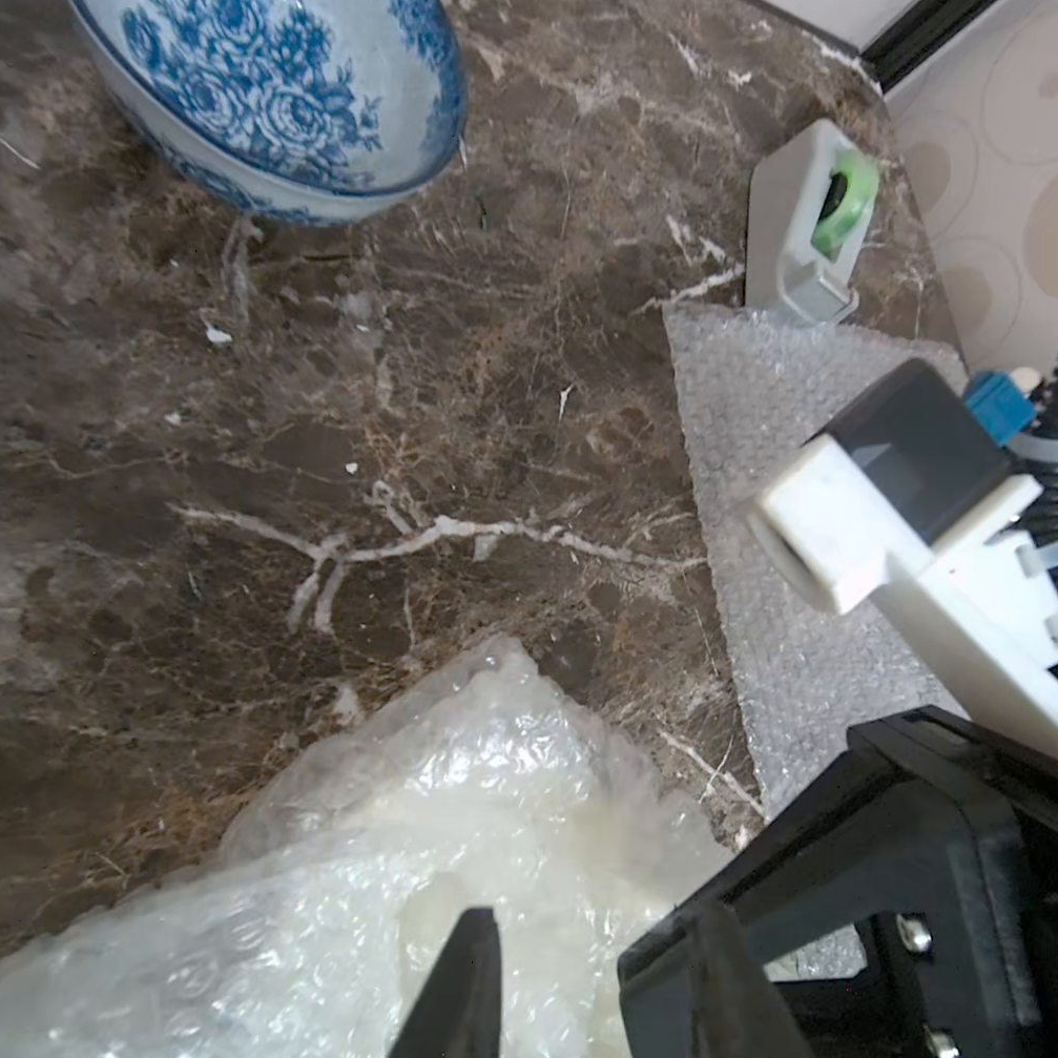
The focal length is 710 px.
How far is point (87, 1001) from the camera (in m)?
0.112
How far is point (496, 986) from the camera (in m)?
0.089
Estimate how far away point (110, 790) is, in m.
0.189
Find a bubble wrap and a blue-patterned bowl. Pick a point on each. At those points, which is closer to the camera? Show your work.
Bubble wrap: pixel (170, 1042), depth ≈ 11.8 cm
Blue-patterned bowl: pixel (268, 27), depth ≈ 24.8 cm
Comparison: 11.8 < 24.8
Closer: bubble wrap
